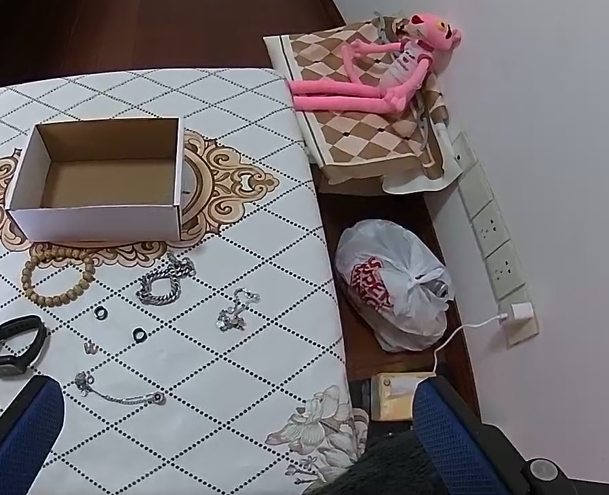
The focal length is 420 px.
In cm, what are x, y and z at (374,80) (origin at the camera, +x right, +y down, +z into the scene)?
(19.1, -42.4, 100.7)

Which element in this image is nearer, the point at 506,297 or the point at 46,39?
the point at 506,297

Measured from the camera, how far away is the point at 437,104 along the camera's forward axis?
0.894 m

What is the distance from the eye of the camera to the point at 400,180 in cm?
89.7

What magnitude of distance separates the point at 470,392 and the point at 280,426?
0.633 metres

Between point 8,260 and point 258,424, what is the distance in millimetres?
331

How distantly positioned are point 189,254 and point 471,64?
0.716 meters

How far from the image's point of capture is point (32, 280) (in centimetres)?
38.5

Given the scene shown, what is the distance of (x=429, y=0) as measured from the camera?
869 mm

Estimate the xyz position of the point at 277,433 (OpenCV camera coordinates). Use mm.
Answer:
(-22, 178, 375)

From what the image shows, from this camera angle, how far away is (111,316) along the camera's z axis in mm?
390

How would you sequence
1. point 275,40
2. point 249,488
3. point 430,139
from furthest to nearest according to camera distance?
point 275,40
point 430,139
point 249,488

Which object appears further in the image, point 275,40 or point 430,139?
point 275,40

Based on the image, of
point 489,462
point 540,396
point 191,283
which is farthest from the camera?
point 540,396

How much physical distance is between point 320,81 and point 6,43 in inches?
48.96

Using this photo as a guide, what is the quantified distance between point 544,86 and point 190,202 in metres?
0.614

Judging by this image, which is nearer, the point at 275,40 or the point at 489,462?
the point at 489,462

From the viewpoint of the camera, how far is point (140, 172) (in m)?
0.476

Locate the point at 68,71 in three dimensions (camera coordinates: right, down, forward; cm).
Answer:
(-76.1, -60.0, 114.1)

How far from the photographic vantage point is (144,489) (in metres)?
0.320

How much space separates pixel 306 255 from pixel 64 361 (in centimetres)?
28.5

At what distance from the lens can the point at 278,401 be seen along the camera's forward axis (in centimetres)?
39.0

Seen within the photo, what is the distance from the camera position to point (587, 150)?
0.534 meters
